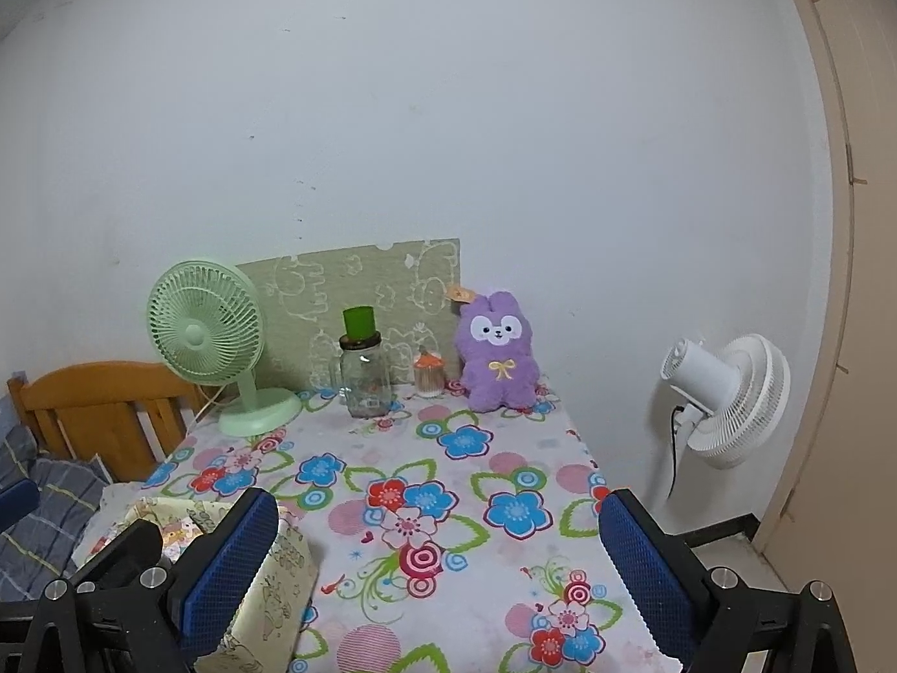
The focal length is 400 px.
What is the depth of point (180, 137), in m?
0.595
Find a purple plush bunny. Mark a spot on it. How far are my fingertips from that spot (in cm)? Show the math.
Where the fingertips would meet: at (440, 490), depth ~ 12.9 cm
Purple plush bunny: at (497, 351), depth ~ 67.5 cm
Ahead = object depth - fingertip depth = 67.5 - 12.9 = 54.6 cm
Right of the fingertips ~ 10.2 cm
Down from the fingertips ~ -8.5 cm
Distance = sqrt(ahead**2 + right**2 + down**2) = sqrt(54.6**2 + 10.2**2 + (-8.5)**2) = 56.2 cm
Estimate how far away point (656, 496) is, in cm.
97.4
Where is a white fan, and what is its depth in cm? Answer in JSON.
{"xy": [729, 400], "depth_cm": 62.5}
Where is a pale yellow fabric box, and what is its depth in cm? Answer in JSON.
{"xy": [273, 604], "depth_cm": 26.7}
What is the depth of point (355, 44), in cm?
54.8
